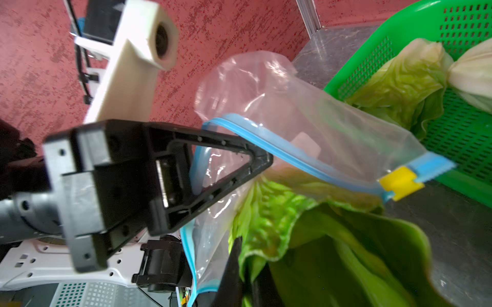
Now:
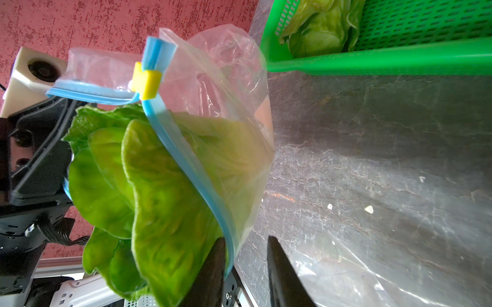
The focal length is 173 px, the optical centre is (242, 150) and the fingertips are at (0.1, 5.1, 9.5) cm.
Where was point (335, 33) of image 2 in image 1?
[405, 126]
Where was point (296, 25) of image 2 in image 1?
[373, 103]
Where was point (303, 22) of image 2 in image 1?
[382, 104]
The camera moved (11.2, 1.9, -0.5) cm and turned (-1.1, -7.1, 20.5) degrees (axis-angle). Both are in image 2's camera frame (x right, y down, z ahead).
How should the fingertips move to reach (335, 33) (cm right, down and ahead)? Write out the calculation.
Match in image 1: (405, 126)
Lens distortion: small
Corrected for the turn = (405, 126) rotated by (1.1, 7.1, -20.5) degrees = (429, 51)
Shift in x = 429 - 335 = 94 px
Pixels from centre = 429 - 242 = 187 px
Depth = (focal length × move right - pixels from centre × move ahead) / shift = (173 × 11.2 - 187 × (-0.5)) / 94 = (1937.6 - (-93.5)) / 94 = 2031.1 / 94 = 21.6 cm
Right of the camera ≈ 11.7 cm
Down from the camera ≈ -13.7 cm
From the fingertips = (right, down, depth) - fingertips = (11.7, -13.7, 21.6) - (0.1, 5.1, 9.5) = (11.6, -18.8, 12.1) cm
Is that point where the fingertips would close? no
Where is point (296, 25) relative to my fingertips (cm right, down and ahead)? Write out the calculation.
Match in image 1: (373, 103)
Lens distortion: small
Corrected for the turn = (373, 103) rotated by (1.1, 7.1, -20.5) degrees = (382, 42)
Shift in x = 382 - 296 = 86 px
Pixels from centre = 382 - 242 = 140 px
Depth = (focal length × move right - pixels from centre × move ahead) / shift = (173 × 11.2 - 140 × (-0.5)) / 86 = (1937.6 - (-70)) / 86 = 2007.6 / 86 = 23.3 cm
Right of the camera ≈ 7.3 cm
Down from the camera ≈ -15.7 cm
From the fingertips = (right, down, depth) - fingertips = (7.3, -15.7, 23.3) - (0.1, 5.1, 9.5) = (7.2, -20.8, 13.8) cm
Is that point where the fingertips would close? no
